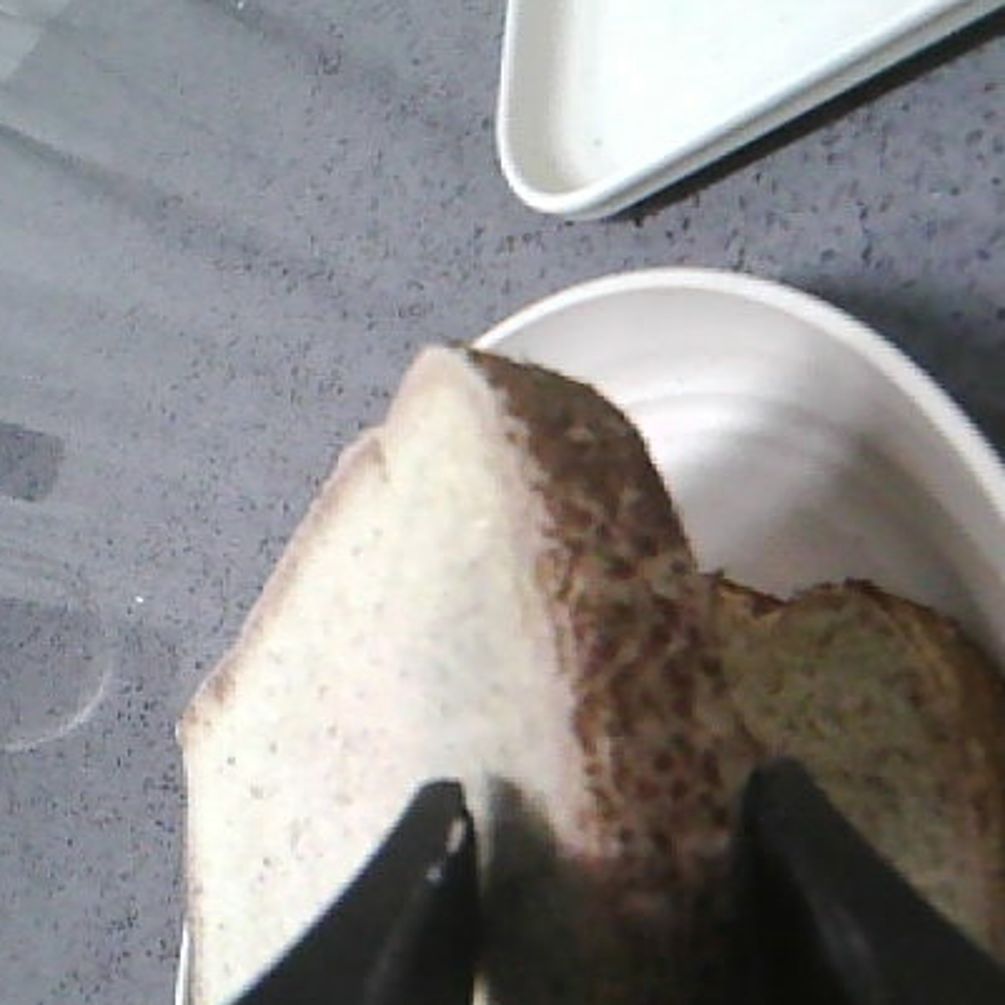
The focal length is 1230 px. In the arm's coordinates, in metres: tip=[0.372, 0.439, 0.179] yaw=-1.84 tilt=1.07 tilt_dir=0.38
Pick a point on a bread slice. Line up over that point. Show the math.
Bread slice: pixel (484, 607)
Spot straight below the gripper: (968, 909)
Offset right in the image: about 0.004 m
Offset up in the image: about 0.021 m
Image right, in the arm's axes = (cos(yaw), sin(yaw)) = (cos(-1.84), sin(-1.84)) = (-0.266, -0.964)
Image up, in the arm's axes = (-sin(yaw), cos(yaw)) = (0.964, -0.266)
Move = offset right * image right + offset up * image up = 0.004 * (-0.266, -0.964) + 0.021 * (0.964, -0.266) = (0.019, -0.009) m
New position = tip + move = (0.372, 0.439) + (0.019, -0.009) = (0.391, 0.430) m
Distance to move = sqrt(0.019^2 + (-0.009)^2) = 0.021 m
Already lined up (within 0.02 m)? 0.021 >= 0.02, so no
